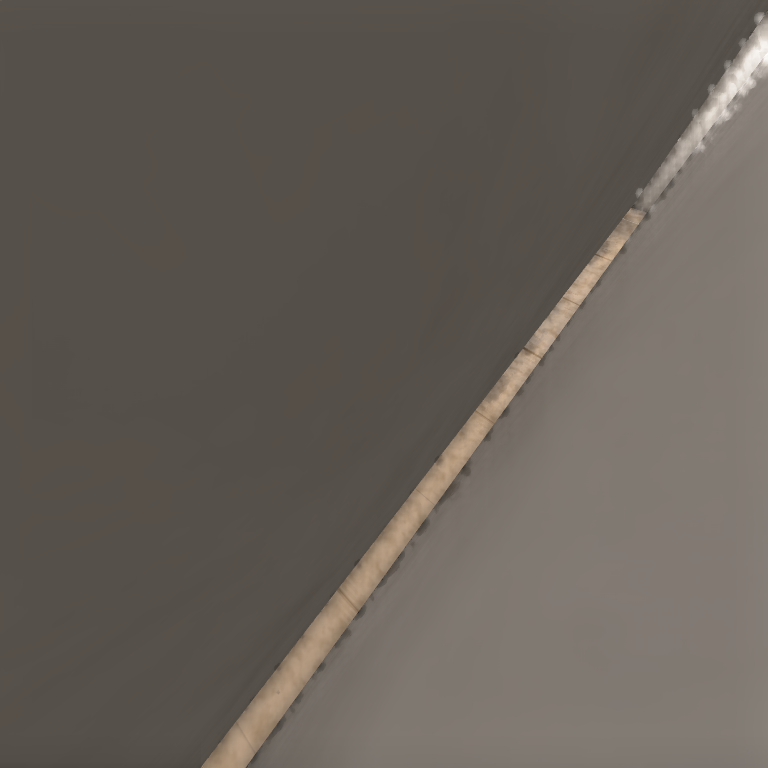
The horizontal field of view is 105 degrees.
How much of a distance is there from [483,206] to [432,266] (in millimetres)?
50

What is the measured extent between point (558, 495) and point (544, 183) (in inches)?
10.34

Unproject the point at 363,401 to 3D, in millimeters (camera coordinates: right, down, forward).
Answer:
(-14, 12, 202)

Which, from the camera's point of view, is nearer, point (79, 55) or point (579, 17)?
point (79, 55)

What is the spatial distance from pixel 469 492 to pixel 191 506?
25.8cm

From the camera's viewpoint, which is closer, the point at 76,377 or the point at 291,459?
the point at 76,377

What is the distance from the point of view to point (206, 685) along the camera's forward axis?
0.322 metres

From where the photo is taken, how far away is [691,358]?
65 millimetres

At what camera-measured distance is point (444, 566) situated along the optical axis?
162 mm

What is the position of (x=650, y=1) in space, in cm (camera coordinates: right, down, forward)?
(17.6, -25.3, 19.2)

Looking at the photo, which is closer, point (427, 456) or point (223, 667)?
point (223, 667)

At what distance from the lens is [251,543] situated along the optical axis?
0.630 feet

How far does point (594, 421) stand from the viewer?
0.316 ft

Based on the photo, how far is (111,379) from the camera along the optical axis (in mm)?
69

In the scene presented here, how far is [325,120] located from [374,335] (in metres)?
0.095

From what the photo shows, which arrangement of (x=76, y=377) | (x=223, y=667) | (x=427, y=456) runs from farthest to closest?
(x=427, y=456) > (x=223, y=667) > (x=76, y=377)

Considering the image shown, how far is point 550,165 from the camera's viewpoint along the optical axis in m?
0.224

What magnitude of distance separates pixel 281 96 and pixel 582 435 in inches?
4.90

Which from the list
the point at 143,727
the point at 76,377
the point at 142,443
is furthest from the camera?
the point at 143,727

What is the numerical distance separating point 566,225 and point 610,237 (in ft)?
6.495

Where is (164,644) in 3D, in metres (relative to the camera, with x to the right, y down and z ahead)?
(-0.133, 0.158, 0.177)

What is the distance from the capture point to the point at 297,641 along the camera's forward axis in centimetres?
97.9

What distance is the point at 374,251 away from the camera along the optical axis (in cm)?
11.8
